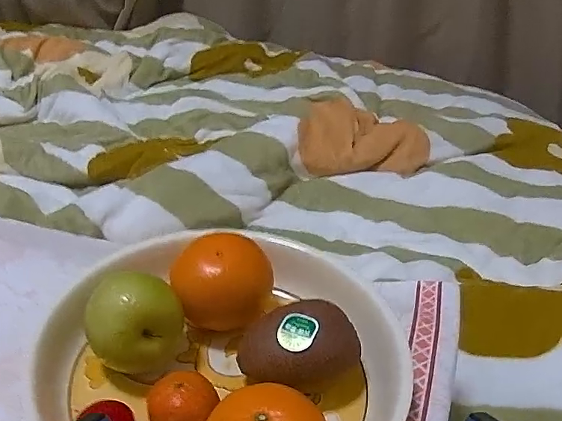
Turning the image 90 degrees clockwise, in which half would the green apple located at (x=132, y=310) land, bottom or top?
top
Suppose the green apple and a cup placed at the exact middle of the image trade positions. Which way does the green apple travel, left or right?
right
